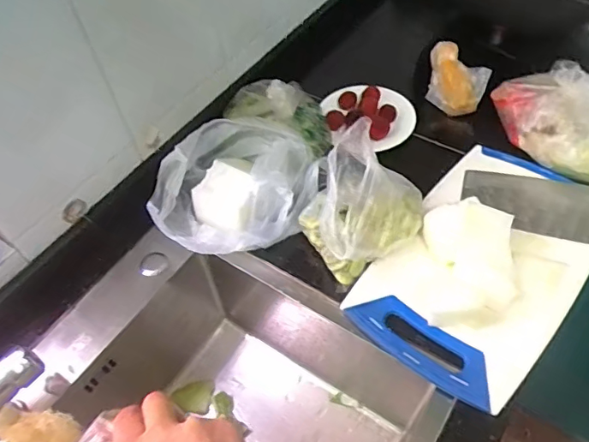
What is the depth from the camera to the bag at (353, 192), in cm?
61.4
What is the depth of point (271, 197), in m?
0.644
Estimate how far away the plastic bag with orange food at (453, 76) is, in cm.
78.8
